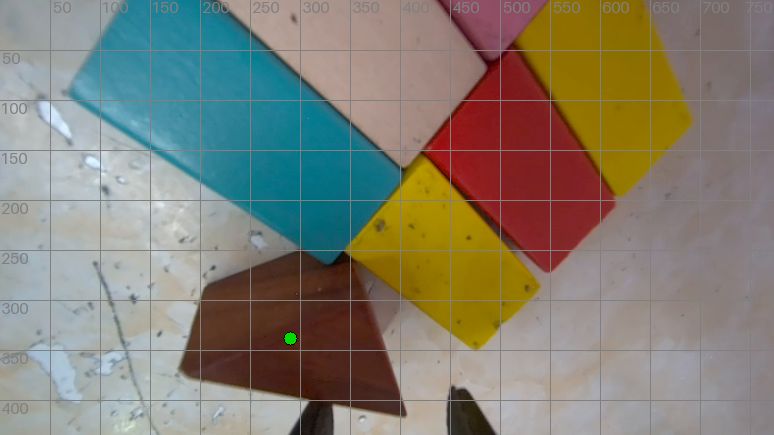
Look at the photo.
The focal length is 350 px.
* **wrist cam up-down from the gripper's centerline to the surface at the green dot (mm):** 29 up
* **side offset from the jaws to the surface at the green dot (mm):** 22 left
